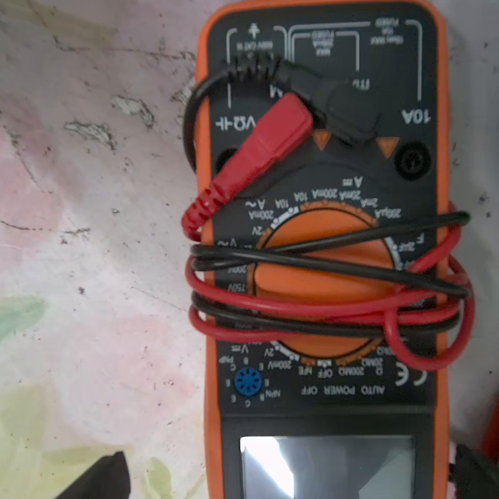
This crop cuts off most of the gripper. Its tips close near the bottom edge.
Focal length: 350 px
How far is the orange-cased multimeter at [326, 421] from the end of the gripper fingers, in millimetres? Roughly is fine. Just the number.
21
